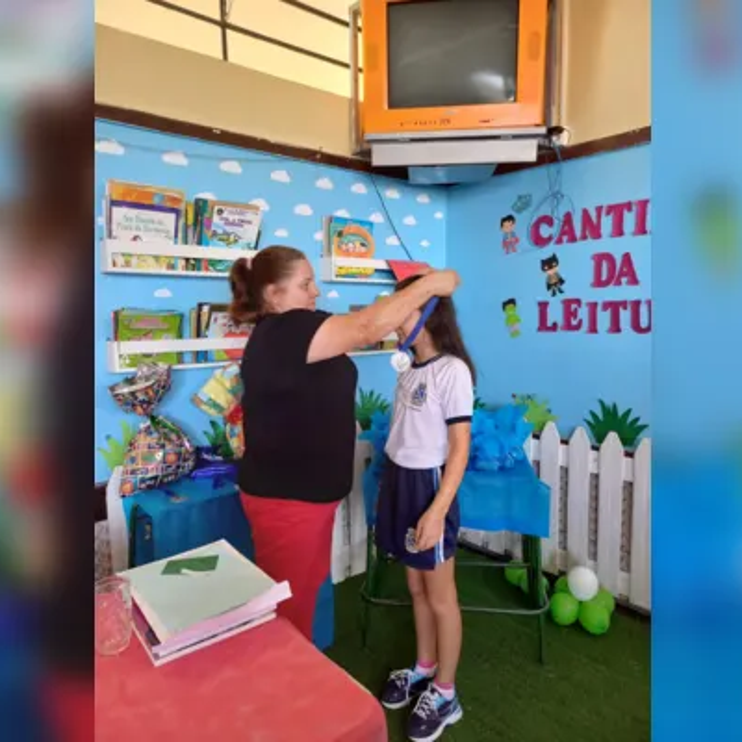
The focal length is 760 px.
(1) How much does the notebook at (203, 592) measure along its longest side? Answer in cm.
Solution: My estimate is 29.6cm.
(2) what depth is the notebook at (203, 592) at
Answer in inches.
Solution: Maybe 58.3in.
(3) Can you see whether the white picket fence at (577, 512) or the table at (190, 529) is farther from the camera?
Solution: The white picket fence lies farther out.
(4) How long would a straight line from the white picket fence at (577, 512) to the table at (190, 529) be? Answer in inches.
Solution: 62.6in or so.
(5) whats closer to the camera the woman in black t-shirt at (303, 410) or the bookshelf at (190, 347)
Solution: The woman in black t-shirt.
